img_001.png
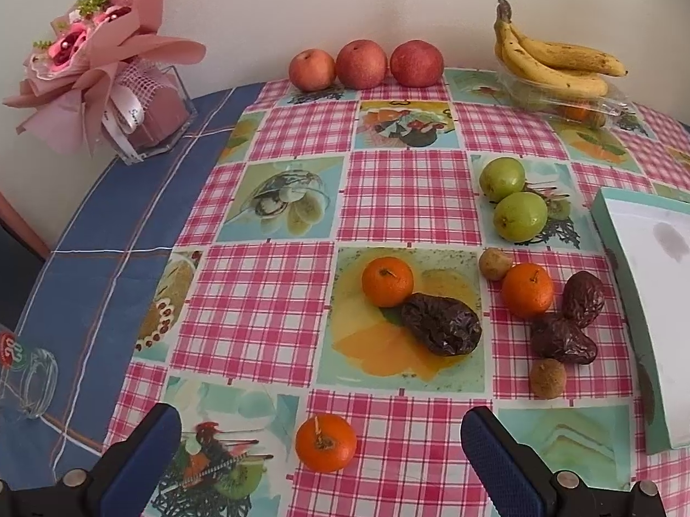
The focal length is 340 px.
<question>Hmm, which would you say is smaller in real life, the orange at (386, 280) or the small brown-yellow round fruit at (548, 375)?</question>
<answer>The small brown-yellow round fruit.</answer>
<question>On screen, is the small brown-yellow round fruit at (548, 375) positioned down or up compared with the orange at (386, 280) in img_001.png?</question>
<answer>Down.</answer>
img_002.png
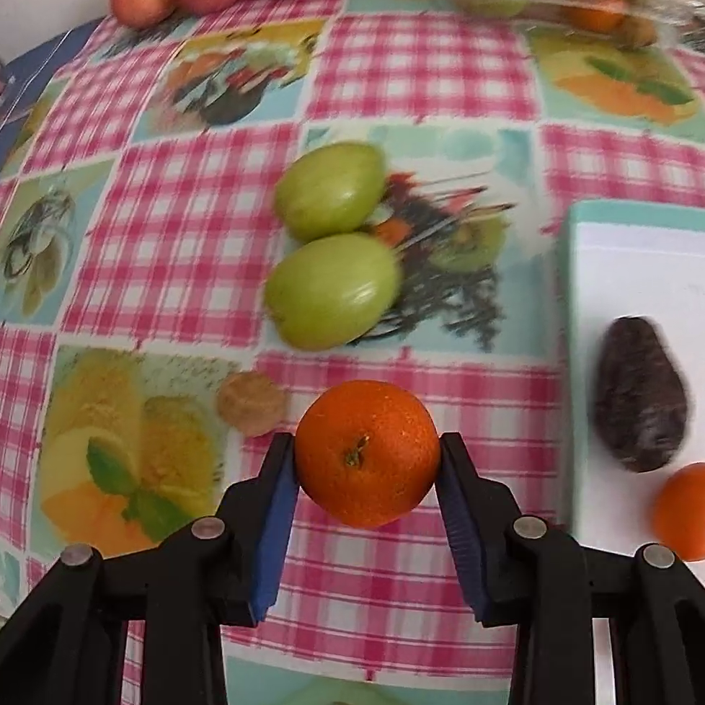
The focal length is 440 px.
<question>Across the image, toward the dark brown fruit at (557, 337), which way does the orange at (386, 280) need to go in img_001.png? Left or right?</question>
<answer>Right.</answer>
